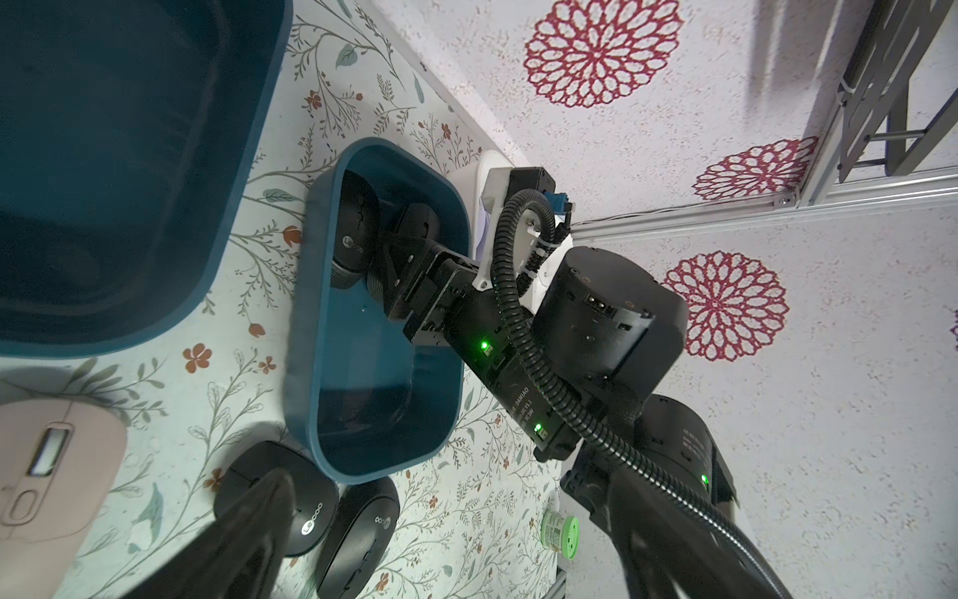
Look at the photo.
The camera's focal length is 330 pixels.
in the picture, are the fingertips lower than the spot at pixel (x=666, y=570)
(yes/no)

No.

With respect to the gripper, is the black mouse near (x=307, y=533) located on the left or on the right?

Left.

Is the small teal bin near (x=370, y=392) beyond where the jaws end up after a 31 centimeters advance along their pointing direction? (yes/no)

No.

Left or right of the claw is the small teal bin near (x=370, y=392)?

Left.

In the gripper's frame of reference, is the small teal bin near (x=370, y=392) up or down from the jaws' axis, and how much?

Down 13.4 centimeters.

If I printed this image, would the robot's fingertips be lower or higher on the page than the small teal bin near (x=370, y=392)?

Lower.

